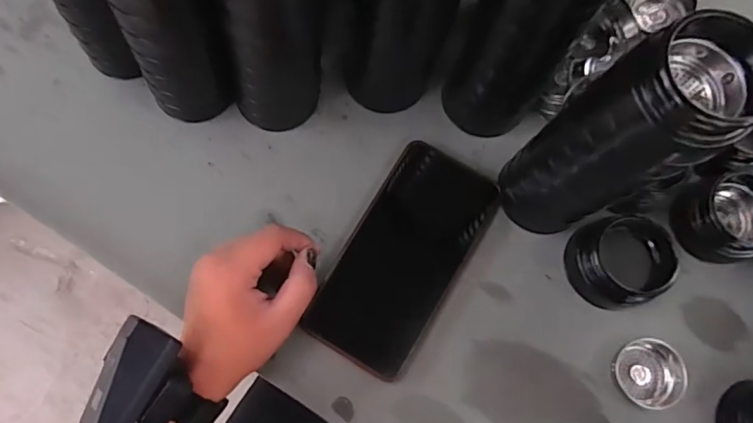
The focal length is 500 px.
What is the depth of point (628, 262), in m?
0.346
